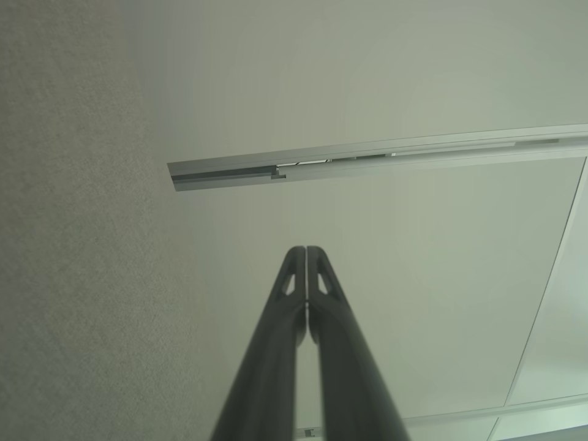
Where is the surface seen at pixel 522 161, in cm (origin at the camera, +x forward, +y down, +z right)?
(50.0, -10.5, 40.2)

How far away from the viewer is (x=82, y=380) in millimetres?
187

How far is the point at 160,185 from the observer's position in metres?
0.33

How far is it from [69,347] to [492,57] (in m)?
0.61

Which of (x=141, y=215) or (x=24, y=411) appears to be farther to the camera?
(x=141, y=215)

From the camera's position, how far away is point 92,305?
0.20 m

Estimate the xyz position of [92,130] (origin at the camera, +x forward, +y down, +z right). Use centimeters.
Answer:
(22.7, -6.7, -14.7)

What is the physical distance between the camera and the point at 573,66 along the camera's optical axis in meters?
0.44

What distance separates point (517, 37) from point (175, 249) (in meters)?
0.57

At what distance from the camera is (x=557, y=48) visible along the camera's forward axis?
0.43 meters

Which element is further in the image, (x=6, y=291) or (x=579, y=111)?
(x=579, y=111)

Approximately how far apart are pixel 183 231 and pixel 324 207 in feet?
0.84

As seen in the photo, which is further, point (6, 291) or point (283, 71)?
point (283, 71)

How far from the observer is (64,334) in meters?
0.18

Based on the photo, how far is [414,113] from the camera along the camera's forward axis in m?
0.48

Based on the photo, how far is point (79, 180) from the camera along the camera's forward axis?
0.680 feet

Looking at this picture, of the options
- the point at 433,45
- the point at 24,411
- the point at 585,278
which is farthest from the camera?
the point at 585,278

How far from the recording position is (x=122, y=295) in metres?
0.24

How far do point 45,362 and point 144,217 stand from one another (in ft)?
0.49

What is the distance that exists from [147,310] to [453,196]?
0.52 meters

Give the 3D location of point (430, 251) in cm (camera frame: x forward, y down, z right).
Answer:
(58.0, 6.1, 27.4)

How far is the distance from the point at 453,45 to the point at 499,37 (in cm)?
7.0

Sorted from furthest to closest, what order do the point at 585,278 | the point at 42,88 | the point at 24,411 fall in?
1. the point at 585,278
2. the point at 42,88
3. the point at 24,411
